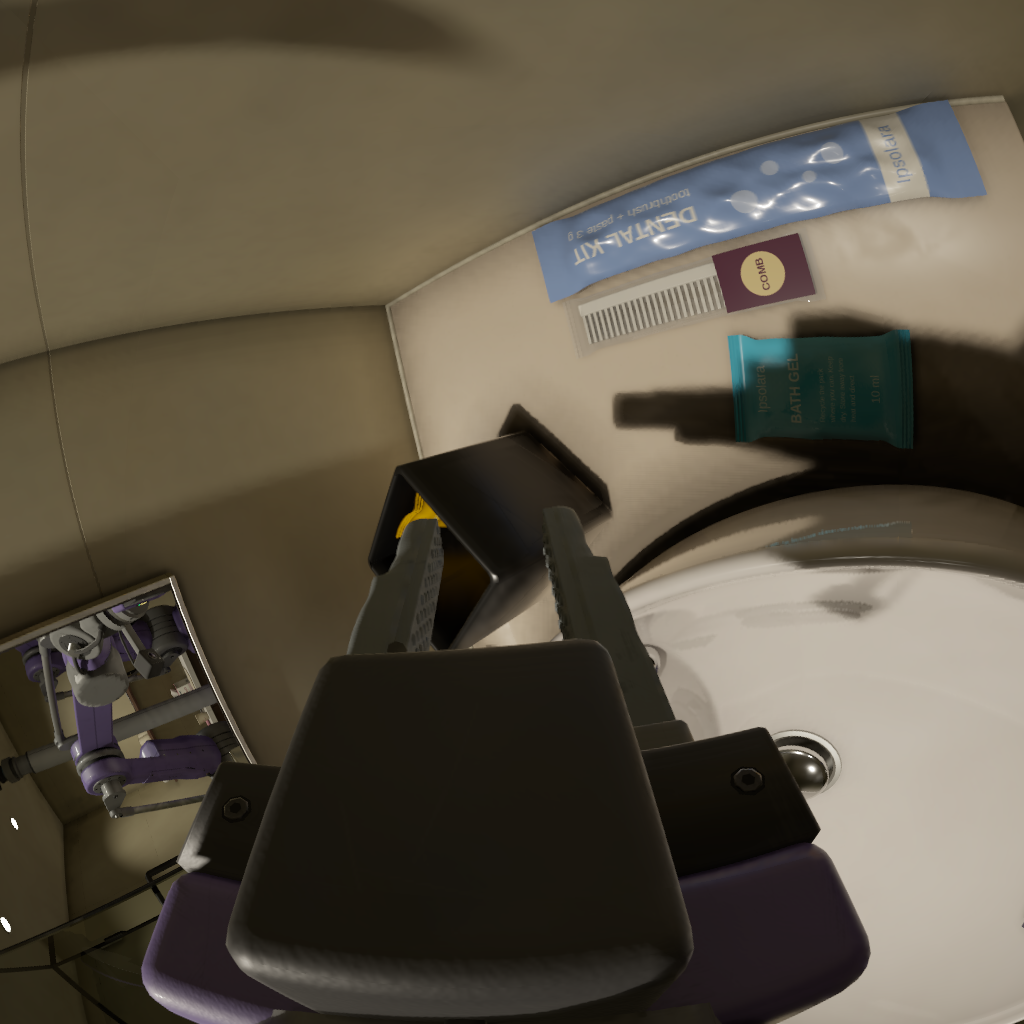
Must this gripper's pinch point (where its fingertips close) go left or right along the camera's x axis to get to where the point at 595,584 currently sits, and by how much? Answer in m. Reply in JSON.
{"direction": "right", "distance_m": 0.027}

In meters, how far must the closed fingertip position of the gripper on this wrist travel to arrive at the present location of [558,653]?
0.122

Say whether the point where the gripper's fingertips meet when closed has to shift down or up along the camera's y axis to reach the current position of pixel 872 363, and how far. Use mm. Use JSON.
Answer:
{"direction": "up", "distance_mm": 72}

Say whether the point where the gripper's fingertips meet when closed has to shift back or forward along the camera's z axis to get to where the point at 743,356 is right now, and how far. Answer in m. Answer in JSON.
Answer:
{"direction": "forward", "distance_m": 0.039}

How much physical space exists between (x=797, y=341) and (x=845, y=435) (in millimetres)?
47

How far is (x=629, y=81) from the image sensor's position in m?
0.121

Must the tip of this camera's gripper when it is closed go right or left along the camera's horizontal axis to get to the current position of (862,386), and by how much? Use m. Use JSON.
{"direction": "right", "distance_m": 0.159}

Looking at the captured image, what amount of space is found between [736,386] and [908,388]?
8.4 centimetres

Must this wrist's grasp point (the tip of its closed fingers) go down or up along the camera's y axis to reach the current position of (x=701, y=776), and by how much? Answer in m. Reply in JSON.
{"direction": "down", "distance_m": 0.026}

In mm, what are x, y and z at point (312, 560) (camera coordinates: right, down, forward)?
(-137, 33, 318)

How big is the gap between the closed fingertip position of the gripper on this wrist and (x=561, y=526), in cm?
2.9

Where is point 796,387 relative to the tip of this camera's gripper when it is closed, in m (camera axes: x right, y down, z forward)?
(0.135, -0.064, 0.024)

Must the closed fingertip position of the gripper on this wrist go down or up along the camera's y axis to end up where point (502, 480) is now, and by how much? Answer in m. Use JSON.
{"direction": "up", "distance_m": 0.025}

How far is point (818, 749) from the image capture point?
11.62 inches

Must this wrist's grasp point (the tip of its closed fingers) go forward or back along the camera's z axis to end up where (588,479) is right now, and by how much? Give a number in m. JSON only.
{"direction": "forward", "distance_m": 0.123}

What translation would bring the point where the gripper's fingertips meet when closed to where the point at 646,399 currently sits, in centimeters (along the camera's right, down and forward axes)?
(7.8, -6.8, 8.2)

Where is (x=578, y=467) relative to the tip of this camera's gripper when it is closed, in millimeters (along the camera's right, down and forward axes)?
(47, -35, 125)

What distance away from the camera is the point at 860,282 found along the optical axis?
0.161m

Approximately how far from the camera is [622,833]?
0.028 meters

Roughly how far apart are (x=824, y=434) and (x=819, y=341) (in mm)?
42
